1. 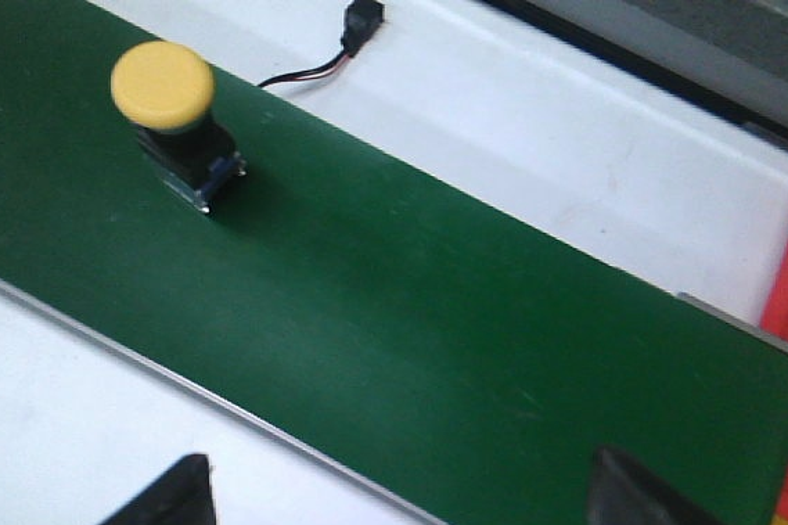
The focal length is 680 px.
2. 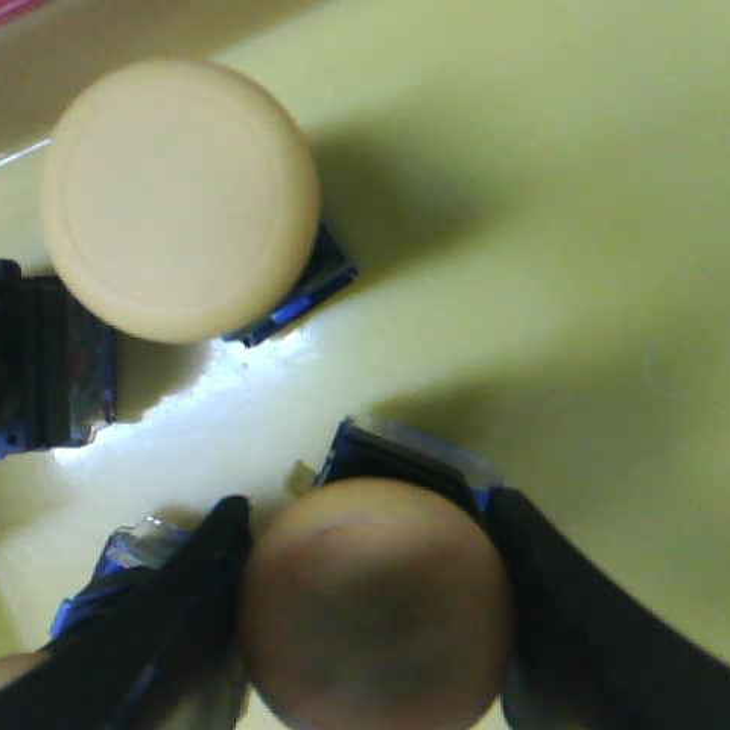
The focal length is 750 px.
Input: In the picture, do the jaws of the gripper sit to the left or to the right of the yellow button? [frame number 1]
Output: right
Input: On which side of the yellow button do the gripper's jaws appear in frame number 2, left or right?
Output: right
